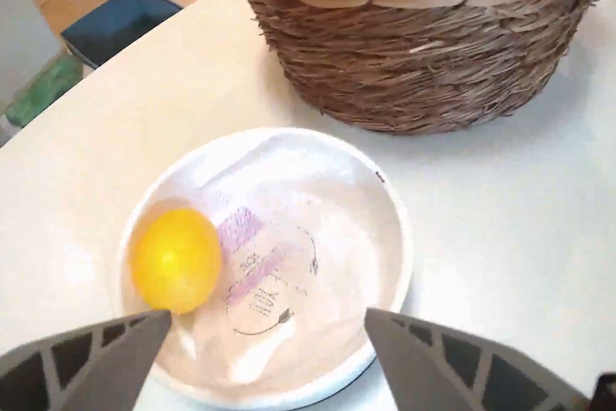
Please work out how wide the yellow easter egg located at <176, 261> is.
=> 0.048 m
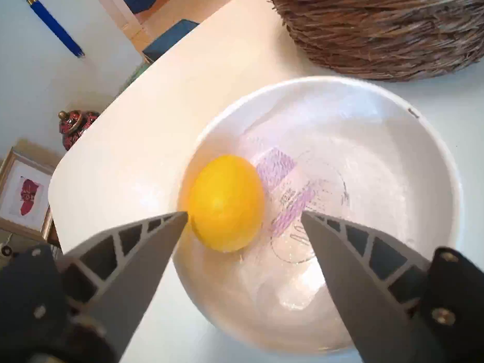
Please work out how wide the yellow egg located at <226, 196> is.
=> 0.041 m
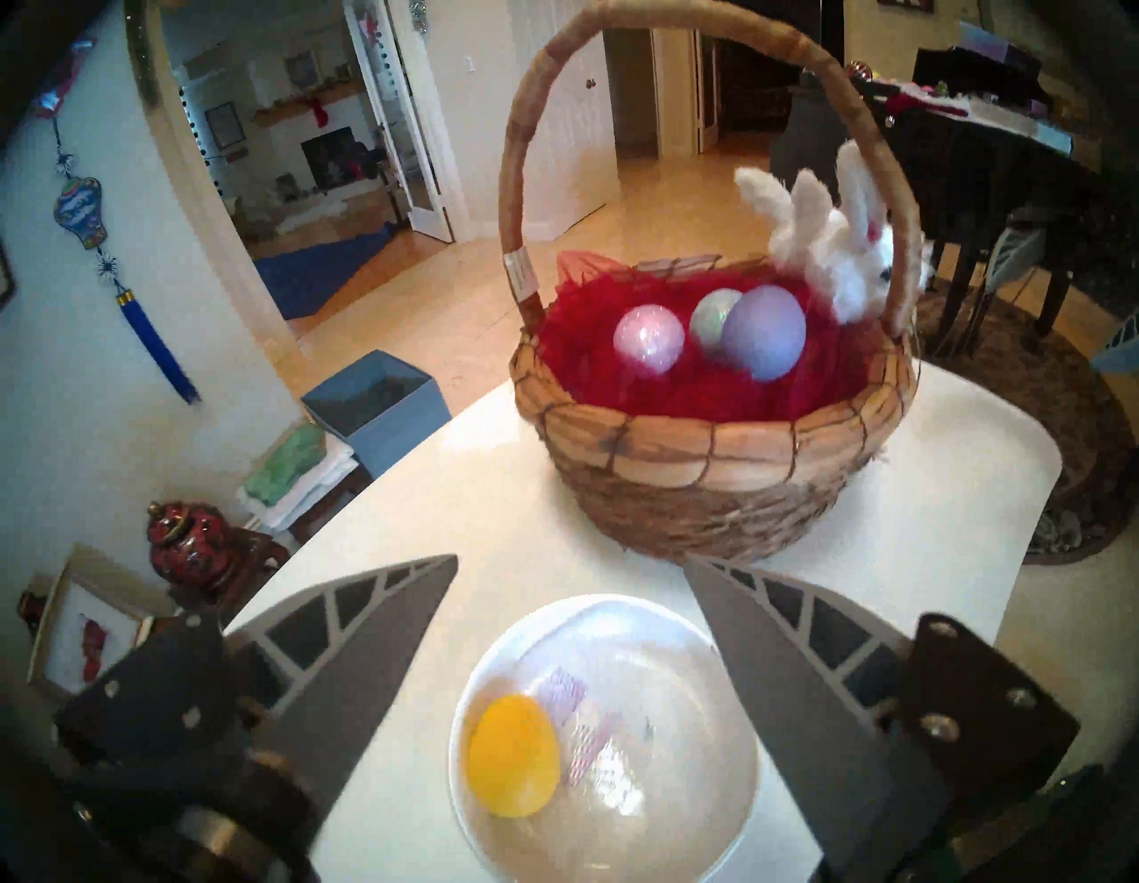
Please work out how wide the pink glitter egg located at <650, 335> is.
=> 0.038 m
